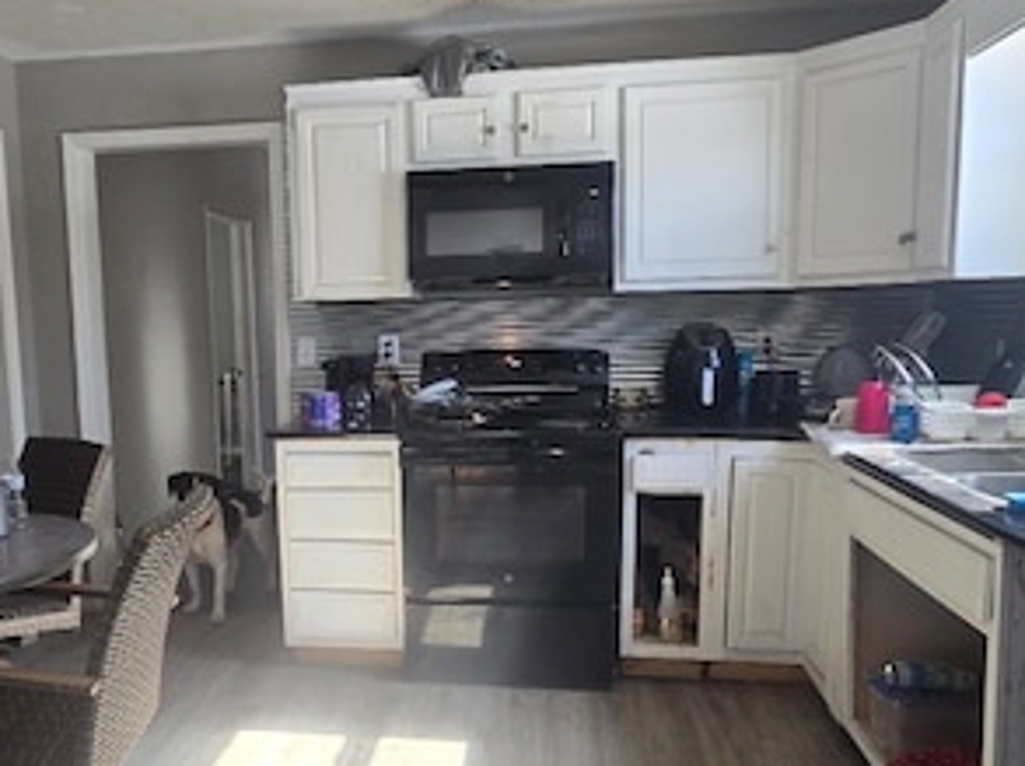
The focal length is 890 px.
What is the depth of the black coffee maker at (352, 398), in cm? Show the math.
Endpoints: (350, 354), (350, 432)
Actual size ≈ 31.7 cm
Size in pixels = 432 - 354 = 78 px
Distance = focal length · actual size / size in pixels = 890 · 31.7 / 78 = 361.7 cm
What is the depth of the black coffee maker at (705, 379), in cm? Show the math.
Endpoints: (700, 321), (700, 423)
Actual size ≈ 37.4 cm
Size in pixels = 423 - 321 = 102 px
Distance = focal length · actual size / size in pixels = 890 · 37.4 / 102 = 326.3 cm
